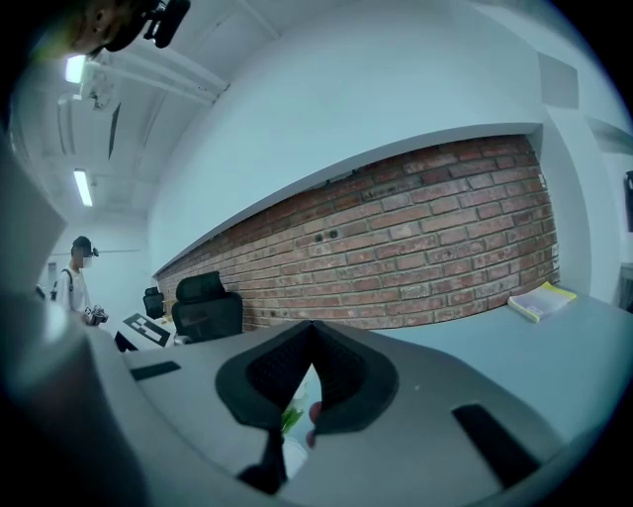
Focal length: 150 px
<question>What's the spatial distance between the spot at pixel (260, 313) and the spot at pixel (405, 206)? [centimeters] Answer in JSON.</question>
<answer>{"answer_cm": 97.4}</answer>
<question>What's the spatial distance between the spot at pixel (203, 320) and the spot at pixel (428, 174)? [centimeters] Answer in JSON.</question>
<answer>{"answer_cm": 139.0}</answer>
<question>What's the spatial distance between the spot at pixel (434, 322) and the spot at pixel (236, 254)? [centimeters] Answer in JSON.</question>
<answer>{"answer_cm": 115.6}</answer>
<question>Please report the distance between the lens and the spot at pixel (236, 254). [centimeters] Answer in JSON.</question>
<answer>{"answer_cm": 95.9}</answer>
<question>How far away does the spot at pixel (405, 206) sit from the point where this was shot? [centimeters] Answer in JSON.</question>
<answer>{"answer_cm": 51.3}</answer>
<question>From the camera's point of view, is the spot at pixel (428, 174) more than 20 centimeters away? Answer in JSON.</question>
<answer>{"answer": true}</answer>
